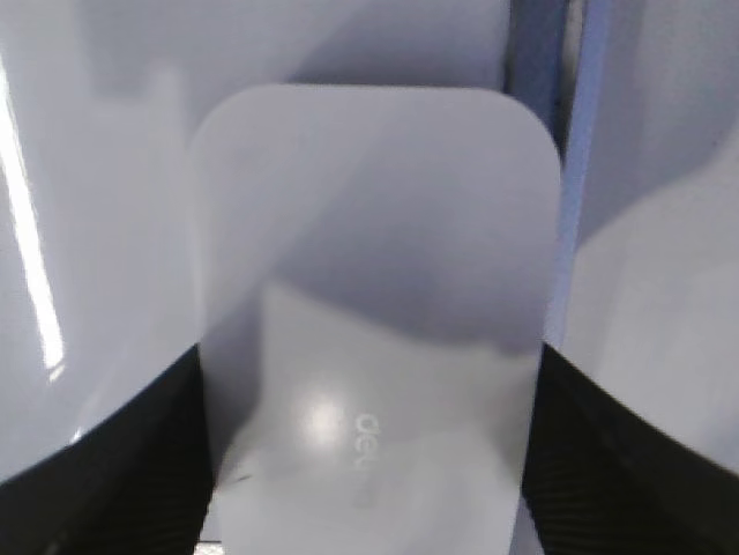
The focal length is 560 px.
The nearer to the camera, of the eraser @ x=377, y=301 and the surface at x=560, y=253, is the eraser @ x=377, y=301.
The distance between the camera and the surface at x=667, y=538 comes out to 6.0 cm.
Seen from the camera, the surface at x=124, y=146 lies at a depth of 12.5 cm.
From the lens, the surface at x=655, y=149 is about 12.7 cm away.
